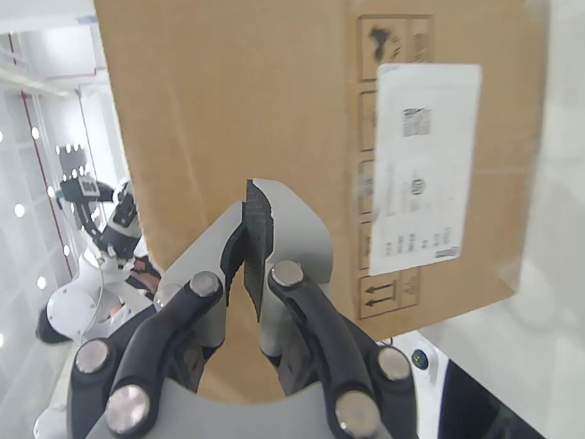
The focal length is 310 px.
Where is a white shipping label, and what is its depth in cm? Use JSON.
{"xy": [425, 166], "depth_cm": 18.7}
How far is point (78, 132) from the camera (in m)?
6.640
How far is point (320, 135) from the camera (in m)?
0.166
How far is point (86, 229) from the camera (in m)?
0.481
